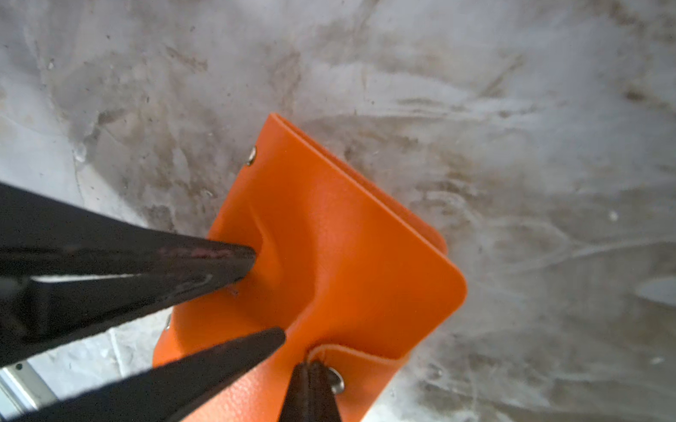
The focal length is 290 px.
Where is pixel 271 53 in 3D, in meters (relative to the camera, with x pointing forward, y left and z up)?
(0.094, 0.022, 0.049)

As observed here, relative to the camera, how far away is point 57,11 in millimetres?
108

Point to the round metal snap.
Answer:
[336, 381]

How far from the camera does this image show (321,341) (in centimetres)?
9.0

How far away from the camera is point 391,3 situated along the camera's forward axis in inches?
3.33

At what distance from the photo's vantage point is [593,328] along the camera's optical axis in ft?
0.29

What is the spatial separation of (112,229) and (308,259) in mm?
51

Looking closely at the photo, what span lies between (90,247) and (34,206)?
12 millimetres

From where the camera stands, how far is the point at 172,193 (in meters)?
0.11

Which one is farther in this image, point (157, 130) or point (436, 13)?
point (157, 130)

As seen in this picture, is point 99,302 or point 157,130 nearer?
point 99,302

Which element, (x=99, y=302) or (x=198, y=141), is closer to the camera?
(x=99, y=302)

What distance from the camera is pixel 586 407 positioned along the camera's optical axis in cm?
9.4

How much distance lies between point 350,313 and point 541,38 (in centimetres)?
8.5

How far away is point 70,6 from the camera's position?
106mm

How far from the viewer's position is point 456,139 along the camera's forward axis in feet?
0.29

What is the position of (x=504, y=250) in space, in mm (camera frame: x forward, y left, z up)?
(91, -49, -11)

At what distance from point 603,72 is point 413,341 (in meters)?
0.08
